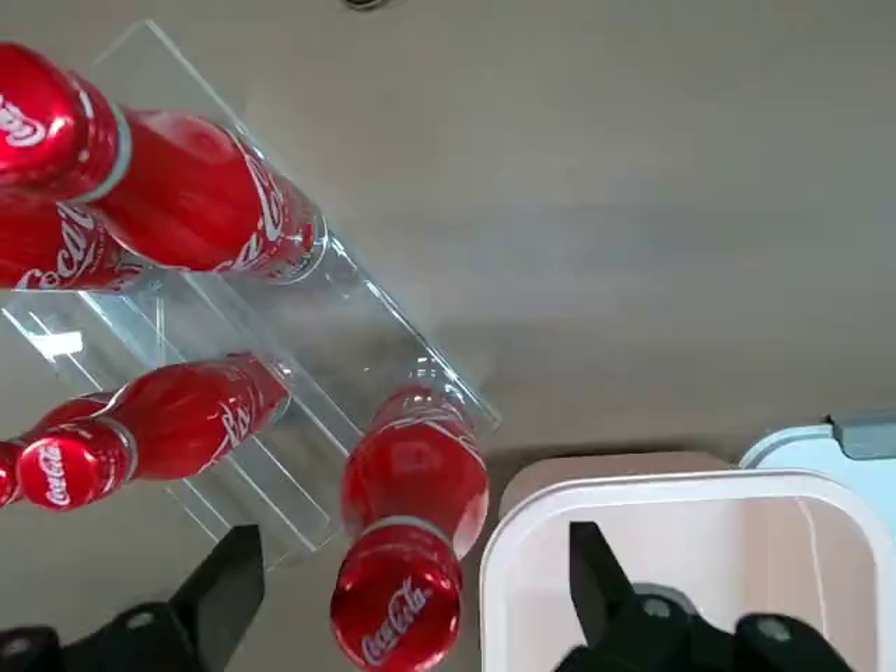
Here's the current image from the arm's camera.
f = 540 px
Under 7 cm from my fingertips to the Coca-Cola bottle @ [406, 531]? Yes
